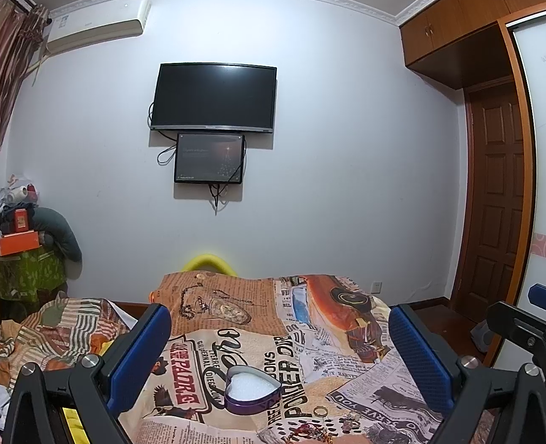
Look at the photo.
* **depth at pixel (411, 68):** 1.67 m
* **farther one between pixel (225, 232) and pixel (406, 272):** pixel (406, 272)
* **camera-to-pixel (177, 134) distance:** 1.40 m
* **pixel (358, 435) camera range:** 0.25 m
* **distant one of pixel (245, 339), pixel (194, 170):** pixel (194, 170)
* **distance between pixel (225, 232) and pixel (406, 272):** 1.45 m
